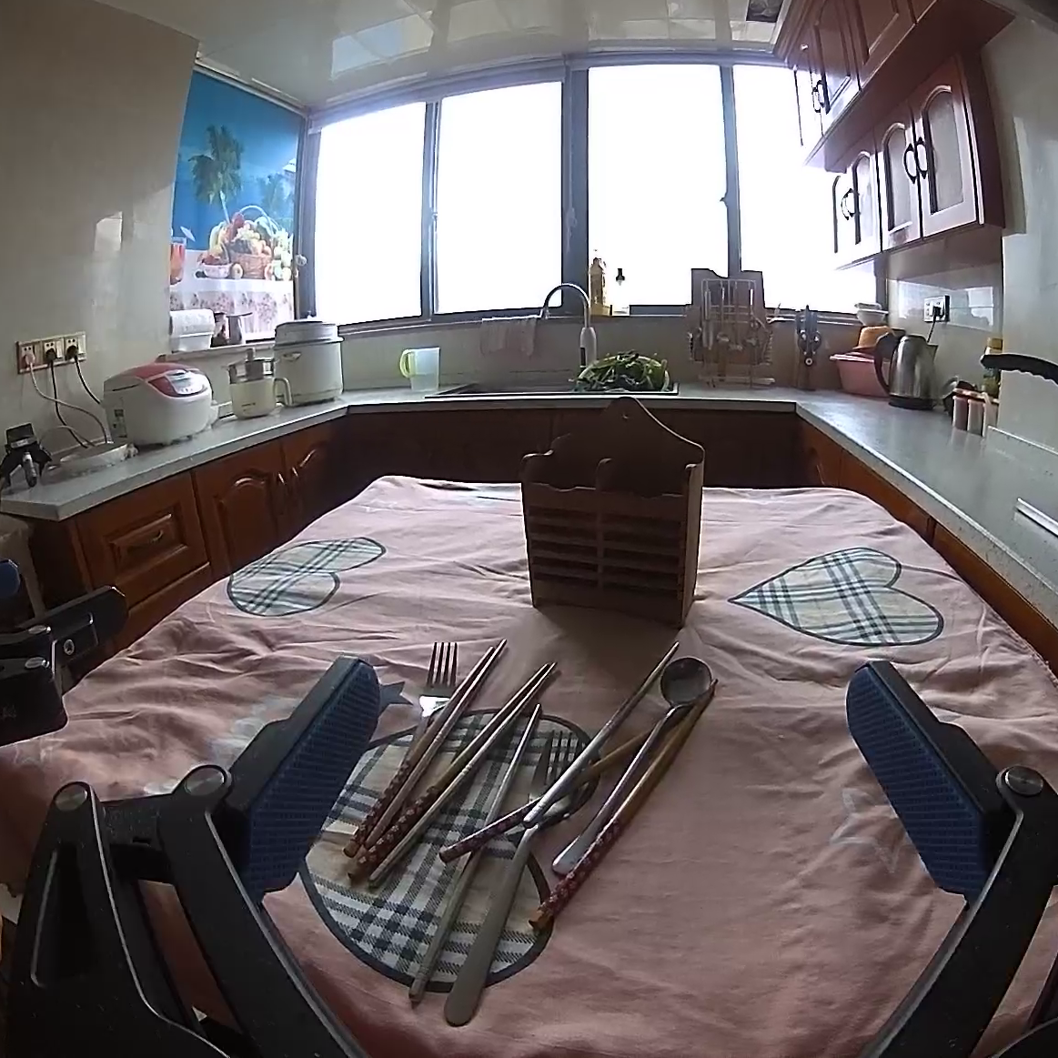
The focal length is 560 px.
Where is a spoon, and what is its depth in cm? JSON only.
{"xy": [681, 686], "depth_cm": 35.8}
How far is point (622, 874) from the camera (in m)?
0.229
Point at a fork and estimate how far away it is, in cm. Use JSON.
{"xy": [440, 677], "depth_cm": 39.1}
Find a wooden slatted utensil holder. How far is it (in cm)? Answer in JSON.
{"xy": [610, 549], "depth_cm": 47.3}
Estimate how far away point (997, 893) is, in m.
0.043
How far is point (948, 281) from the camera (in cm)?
151.0
